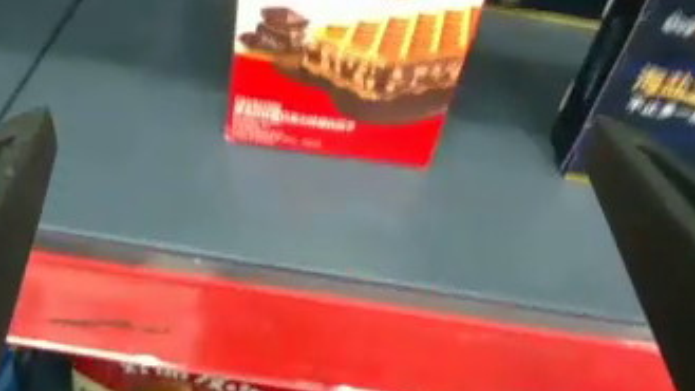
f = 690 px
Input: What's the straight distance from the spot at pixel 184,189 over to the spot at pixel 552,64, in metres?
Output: I'd say 0.247 metres.
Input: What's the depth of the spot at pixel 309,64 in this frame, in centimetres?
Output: Its depth is about 28.9 centimetres.
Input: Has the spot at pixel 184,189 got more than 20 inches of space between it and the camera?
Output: no
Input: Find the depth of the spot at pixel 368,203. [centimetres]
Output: Somewhere near 30.4 centimetres.
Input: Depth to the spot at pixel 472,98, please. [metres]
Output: It's roughly 0.382 metres from the lens.
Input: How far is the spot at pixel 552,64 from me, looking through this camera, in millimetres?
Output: I'd say 425 millimetres.
